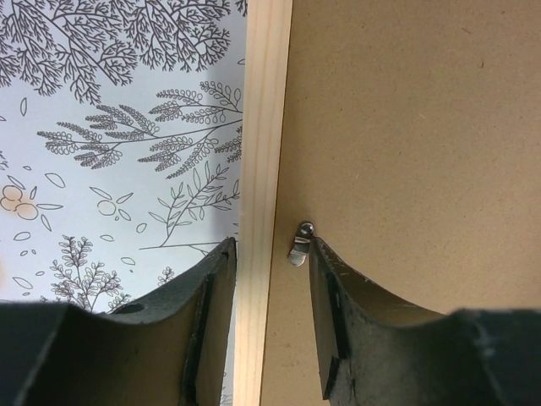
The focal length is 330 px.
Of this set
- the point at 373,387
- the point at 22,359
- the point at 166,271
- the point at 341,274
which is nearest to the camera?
the point at 22,359

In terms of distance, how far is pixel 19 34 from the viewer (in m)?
0.12

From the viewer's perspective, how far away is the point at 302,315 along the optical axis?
17.4 centimetres

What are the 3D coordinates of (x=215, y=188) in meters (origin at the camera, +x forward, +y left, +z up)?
(0.150, 0.027, 0.007)

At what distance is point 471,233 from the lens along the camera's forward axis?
15.8 centimetres

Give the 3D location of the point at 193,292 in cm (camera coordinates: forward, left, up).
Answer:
(8.6, 2.2, -2.3)

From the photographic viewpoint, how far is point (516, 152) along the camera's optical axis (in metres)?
0.14

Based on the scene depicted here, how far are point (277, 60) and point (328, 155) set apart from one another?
0.04m

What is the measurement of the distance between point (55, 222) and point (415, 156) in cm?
16.7

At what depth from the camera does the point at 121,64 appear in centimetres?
12.8

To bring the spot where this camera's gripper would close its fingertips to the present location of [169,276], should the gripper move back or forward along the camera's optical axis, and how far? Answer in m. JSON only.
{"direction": "forward", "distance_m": 0.019}

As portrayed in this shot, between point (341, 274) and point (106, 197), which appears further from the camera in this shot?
point (106, 197)

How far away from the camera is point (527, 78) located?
0.13m

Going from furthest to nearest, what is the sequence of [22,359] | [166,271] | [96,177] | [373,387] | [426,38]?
[166,271], [96,177], [426,38], [373,387], [22,359]

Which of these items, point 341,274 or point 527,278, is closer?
point 341,274

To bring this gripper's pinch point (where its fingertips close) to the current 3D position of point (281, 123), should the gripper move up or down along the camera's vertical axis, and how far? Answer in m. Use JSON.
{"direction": "up", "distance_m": 0.050}

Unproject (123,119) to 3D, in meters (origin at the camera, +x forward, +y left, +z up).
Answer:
(0.137, 0.063, 0.035)

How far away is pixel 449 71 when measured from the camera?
0.425 ft

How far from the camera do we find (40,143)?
5.49 inches

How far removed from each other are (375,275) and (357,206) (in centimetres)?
4.0

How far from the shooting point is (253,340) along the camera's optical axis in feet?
0.54

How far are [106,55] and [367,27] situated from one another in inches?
3.94

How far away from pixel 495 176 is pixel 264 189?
0.342ft

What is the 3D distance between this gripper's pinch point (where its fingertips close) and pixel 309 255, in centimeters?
1.8

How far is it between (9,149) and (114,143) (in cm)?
4.5

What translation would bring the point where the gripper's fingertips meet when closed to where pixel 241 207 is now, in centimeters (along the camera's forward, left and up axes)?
(-1.3, 1.2, 1.8)

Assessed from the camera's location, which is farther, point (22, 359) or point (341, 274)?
point (341, 274)
